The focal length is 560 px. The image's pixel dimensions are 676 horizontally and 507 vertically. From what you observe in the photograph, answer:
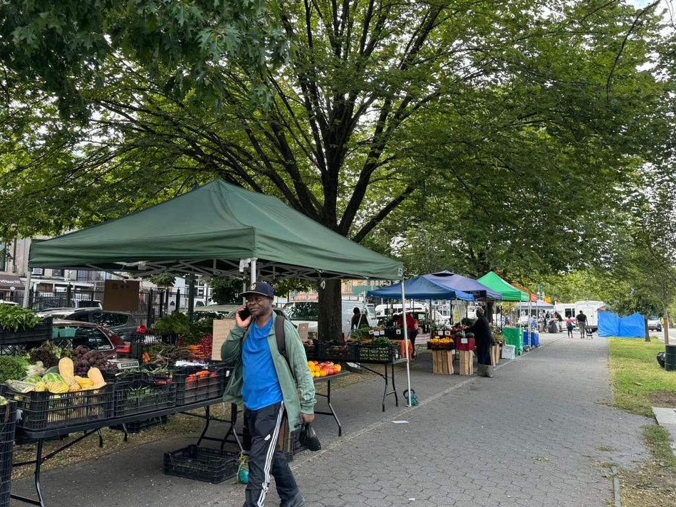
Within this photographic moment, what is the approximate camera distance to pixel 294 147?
52.9 feet

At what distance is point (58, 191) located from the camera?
1233 cm

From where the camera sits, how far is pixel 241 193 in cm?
687

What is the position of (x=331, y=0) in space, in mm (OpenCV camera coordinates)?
(-167, -6088, 13374)

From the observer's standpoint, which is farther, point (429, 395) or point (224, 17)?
point (429, 395)

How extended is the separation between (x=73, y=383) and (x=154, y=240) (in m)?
1.94

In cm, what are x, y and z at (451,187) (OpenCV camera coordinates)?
(274, -160, 1370)

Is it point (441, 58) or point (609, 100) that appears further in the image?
point (441, 58)

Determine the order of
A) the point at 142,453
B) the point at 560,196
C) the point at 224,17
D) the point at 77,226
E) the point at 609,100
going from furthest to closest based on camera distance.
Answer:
the point at 77,226 → the point at 560,196 → the point at 609,100 → the point at 142,453 → the point at 224,17

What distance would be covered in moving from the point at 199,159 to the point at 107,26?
7.81m

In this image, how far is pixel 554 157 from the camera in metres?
12.3

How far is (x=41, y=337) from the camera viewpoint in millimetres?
6039

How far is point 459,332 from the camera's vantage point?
17.2 metres

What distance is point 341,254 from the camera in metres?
7.38

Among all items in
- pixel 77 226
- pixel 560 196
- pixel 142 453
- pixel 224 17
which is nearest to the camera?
pixel 224 17

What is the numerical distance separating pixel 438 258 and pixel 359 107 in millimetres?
15288

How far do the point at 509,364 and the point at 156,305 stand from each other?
17431 millimetres

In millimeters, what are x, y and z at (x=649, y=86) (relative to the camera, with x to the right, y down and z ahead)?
(5663, -3050, 10506)

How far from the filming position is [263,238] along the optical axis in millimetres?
5605

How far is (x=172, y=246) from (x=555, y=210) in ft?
30.4

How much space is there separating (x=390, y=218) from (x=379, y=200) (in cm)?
153

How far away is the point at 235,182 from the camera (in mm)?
14420

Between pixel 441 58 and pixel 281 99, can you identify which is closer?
pixel 441 58
